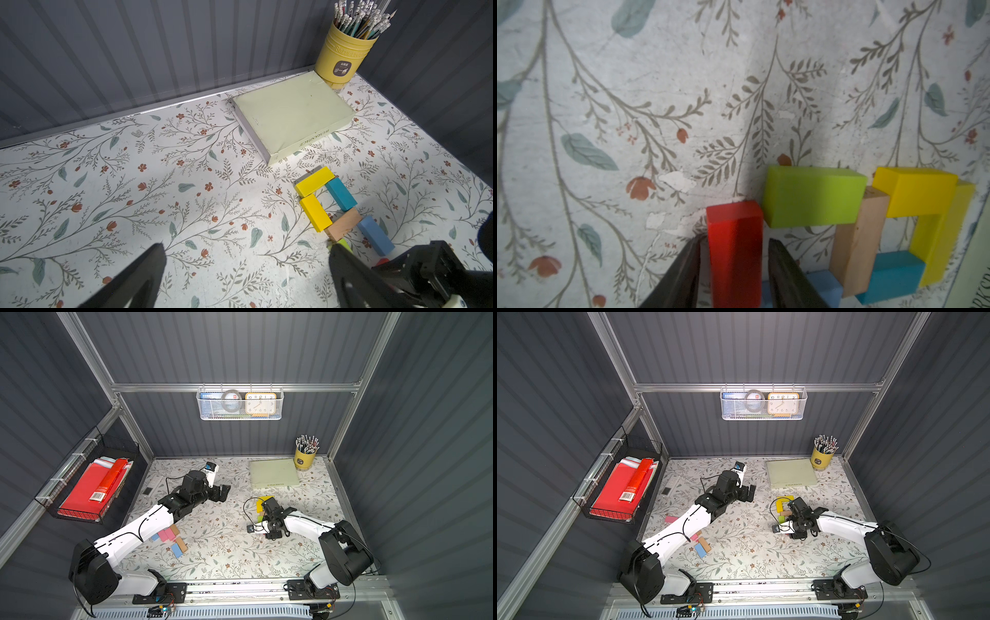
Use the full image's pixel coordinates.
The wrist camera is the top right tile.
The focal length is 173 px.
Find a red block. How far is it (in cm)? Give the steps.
Location: (734, 261)
Edges: (710, 256), (761, 254)
Apparent size = sqrt((761 - 710)^2 + (256 - 254)^2) = 51 px
Real size ≈ 2.8 cm
Distance = focal length * real size / apparent size = 173 * 2.8 / 51 = 9.5 cm
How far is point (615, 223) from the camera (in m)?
0.09
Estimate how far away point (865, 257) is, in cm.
12.2
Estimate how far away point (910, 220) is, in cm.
15.0
